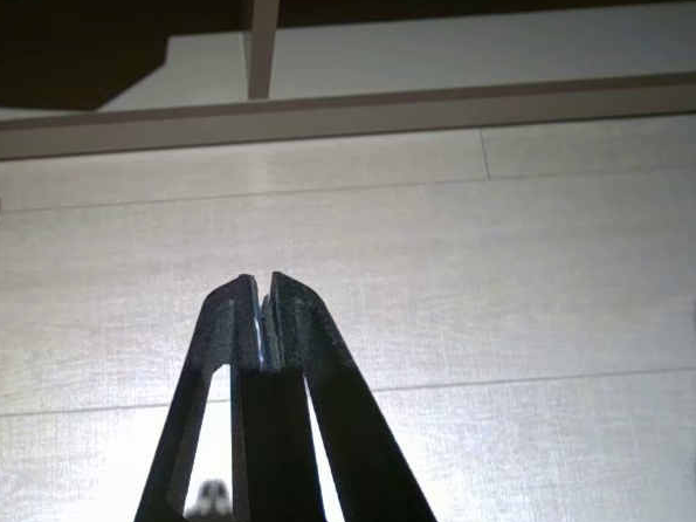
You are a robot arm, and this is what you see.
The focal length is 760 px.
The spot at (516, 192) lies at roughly 77.7 centimeters from the camera.
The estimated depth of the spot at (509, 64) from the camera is 73.4 centimeters.
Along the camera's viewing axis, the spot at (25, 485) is 60.3 centimeters out.
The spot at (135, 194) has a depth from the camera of 71.7 centimeters.
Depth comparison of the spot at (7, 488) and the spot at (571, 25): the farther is the spot at (571, 25).
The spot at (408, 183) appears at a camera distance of 76.5 centimeters.
